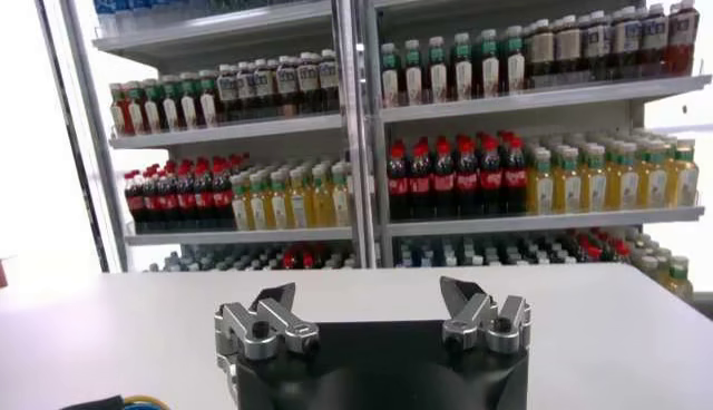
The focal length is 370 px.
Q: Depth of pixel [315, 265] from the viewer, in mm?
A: 1275
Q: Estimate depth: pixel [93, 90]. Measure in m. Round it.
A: 1.94
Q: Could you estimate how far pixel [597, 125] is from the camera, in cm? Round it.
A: 131
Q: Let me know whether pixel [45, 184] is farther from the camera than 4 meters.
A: no
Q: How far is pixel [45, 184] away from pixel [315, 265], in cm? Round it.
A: 193
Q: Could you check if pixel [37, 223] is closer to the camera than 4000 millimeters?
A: yes
